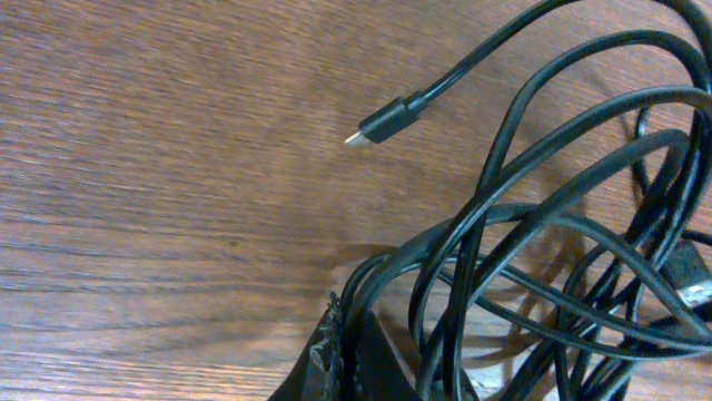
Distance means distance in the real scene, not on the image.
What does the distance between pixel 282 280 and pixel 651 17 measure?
19.7 cm

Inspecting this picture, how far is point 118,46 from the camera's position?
104mm

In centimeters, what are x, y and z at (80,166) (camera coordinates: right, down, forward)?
(-7.7, -1.0, 9.9)

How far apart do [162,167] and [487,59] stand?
12.0 cm

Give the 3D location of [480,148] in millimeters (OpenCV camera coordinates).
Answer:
(46, -19, 133)

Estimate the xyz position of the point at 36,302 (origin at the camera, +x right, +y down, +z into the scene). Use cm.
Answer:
(-8.5, 2.7, 9.4)

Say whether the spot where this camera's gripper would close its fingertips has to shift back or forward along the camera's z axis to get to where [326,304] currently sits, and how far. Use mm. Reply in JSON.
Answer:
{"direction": "forward", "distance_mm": 19}

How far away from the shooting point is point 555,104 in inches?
5.67

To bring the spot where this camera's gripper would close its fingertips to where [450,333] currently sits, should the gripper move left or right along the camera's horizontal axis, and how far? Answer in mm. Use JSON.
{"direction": "right", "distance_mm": 25}

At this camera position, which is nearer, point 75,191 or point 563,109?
point 75,191

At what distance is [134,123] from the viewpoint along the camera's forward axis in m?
0.10

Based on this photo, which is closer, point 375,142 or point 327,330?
point 327,330

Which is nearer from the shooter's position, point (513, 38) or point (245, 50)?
point (245, 50)

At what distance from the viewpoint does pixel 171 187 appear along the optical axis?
0.345 ft

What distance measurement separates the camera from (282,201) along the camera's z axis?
113 mm

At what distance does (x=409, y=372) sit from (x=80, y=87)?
0.13 meters

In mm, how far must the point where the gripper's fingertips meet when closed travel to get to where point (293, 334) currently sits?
25

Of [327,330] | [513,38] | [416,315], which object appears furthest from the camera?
[513,38]

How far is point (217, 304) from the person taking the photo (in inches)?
4.17

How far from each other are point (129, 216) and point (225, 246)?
0.090 ft

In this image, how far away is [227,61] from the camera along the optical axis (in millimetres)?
112

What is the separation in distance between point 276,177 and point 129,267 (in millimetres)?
48

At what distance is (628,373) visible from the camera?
0.13m

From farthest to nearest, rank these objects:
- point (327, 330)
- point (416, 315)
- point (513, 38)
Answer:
1. point (513, 38)
2. point (416, 315)
3. point (327, 330)

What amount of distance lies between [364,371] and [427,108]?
0.307 ft

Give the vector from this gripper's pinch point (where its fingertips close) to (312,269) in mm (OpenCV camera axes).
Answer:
(-13, -13, 19)

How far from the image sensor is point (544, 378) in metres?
0.13
